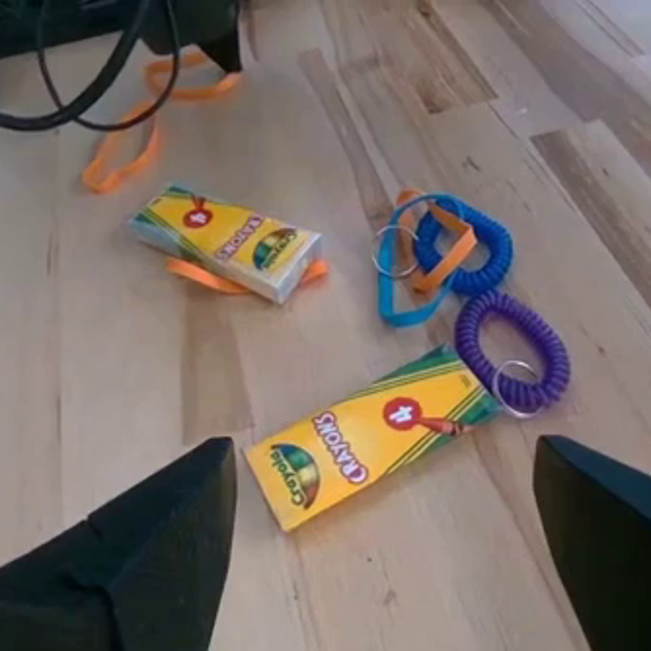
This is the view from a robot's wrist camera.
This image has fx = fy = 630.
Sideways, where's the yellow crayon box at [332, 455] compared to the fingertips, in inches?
left: 0.5 in

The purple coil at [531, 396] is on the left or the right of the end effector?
right

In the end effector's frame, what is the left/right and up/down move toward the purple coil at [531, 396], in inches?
right: 2.6 in, then down: 2.1 in

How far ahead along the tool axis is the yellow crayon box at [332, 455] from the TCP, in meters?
0.116 m

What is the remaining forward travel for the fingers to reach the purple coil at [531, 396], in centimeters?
13.7 cm

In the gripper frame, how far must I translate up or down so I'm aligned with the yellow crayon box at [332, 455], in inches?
down: 2.6 in

